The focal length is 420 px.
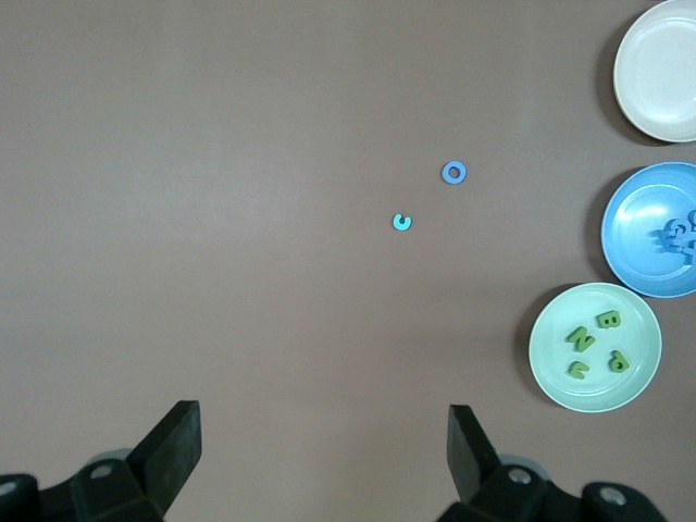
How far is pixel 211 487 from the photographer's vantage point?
2.196 feet

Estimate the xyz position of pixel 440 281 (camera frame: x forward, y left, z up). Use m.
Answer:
(0.640, -0.136, -0.023)

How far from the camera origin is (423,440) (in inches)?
26.02

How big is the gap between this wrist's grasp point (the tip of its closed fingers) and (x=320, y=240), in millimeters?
484

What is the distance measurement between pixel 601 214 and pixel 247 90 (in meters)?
0.561

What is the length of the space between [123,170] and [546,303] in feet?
2.204

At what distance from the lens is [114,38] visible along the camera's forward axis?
61.2 centimetres

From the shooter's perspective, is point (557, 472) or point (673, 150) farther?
point (557, 472)

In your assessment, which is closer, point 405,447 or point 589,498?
point 589,498

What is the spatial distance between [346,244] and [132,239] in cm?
32.5

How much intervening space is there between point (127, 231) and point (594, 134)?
0.715 m

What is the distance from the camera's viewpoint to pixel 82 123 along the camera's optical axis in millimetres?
622

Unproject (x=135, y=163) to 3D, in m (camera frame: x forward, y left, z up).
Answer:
(0.627, 0.323, 0.153)

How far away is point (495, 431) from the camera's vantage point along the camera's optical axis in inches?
25.94

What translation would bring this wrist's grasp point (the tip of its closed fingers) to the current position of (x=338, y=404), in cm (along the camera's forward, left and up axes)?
(49.3, 0.9, -15.4)

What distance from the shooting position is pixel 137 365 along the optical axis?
65.3 cm

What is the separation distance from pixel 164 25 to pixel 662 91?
28.95 inches

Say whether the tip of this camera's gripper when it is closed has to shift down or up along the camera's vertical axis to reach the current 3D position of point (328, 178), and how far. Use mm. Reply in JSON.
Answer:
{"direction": "up", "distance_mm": 191}

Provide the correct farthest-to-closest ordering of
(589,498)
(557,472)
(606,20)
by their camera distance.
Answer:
1. (557,472)
2. (606,20)
3. (589,498)

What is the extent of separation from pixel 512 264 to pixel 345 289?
0.257 metres

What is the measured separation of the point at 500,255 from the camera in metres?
0.637

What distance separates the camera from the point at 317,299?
2.111 feet

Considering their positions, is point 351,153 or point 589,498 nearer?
point 589,498

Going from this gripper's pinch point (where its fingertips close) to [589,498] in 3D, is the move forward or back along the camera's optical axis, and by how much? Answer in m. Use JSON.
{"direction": "back", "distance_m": 0.068}

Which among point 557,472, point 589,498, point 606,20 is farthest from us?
point 557,472

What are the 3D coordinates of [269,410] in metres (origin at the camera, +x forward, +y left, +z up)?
(0.658, 0.129, -0.227)

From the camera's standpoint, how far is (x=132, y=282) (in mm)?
642
